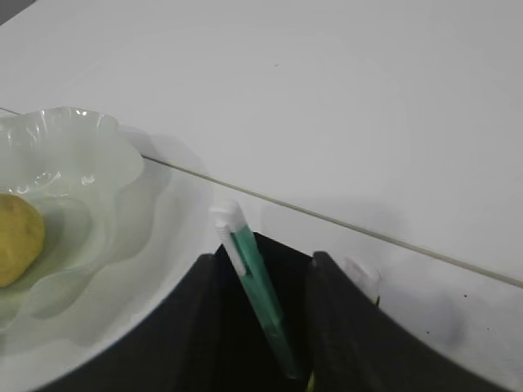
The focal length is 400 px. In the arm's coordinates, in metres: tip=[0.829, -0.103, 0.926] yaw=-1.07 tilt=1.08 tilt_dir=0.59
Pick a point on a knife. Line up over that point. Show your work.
Knife: pixel (254, 278)
Spot straight below the gripper: (295, 360)
Gap right in the image ≈ -0.012 m
Gap up in the image ≈ 0.025 m
Image right, in the arm's axes = (cos(yaw), sin(yaw)) = (cos(-1.07), sin(-1.07)) = (0.480, -0.877)
Image up, in the arm's axes = (-sin(yaw), cos(yaw)) = (0.877, 0.480)
Move = gap right * image right + gap up * image up = -0.012 * (0.480, -0.877) + 0.025 * (0.877, 0.480) = (0.016, 0.023) m
New position = tip + move = (0.829, -0.103) + (0.016, 0.023) = (0.845, -0.080) m
Distance to move = sqrt(0.016^2 + 0.023^2) = 0.028 m
Lined up before moving (within 0.02 m)? 0.028 >= 0.02, so no
